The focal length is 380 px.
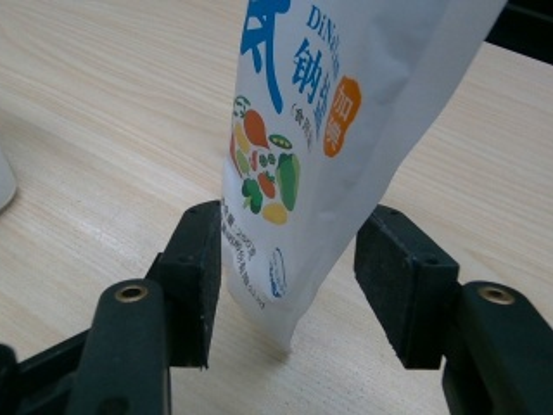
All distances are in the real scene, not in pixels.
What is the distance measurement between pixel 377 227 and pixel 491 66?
398 millimetres

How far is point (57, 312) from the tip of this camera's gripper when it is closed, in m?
0.110

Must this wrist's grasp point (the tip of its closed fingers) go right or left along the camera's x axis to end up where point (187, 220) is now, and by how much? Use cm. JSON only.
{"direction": "left", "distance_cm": 2.5}

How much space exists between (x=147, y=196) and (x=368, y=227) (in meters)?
0.143

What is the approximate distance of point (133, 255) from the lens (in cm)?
17.7

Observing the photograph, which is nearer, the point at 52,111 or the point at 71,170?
the point at 71,170

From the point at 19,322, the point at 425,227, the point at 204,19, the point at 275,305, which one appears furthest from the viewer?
the point at 204,19

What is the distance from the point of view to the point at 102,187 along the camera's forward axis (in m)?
0.200

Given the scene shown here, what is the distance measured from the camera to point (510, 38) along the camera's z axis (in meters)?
1.050

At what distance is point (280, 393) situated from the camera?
0.493ft

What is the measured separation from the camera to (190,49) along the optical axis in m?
0.313

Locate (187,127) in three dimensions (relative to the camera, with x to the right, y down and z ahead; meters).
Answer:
(-0.059, -0.053, 0.246)

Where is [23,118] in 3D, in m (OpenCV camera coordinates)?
(-0.157, -0.055, 0.223)

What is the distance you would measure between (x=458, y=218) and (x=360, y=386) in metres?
0.129

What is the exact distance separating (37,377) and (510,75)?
0.465 metres

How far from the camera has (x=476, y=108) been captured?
13.13 inches

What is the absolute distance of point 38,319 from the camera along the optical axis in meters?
0.150

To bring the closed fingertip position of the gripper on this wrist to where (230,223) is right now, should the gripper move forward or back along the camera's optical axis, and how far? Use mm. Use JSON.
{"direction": "forward", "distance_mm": 25}

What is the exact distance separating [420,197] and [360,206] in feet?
0.603

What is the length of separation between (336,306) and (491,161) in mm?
185

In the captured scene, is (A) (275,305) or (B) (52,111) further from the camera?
(B) (52,111)

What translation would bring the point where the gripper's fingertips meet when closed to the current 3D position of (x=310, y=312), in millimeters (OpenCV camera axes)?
(13, 42, 63)

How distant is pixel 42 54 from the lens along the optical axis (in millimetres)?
270

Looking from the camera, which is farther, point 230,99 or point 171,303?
point 230,99

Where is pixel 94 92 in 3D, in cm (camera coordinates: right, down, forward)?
(-12.6, -7.9, 25.2)

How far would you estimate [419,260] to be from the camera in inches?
2.93

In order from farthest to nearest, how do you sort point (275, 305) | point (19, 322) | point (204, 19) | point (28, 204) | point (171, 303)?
point (204, 19)
point (28, 204)
point (19, 322)
point (275, 305)
point (171, 303)
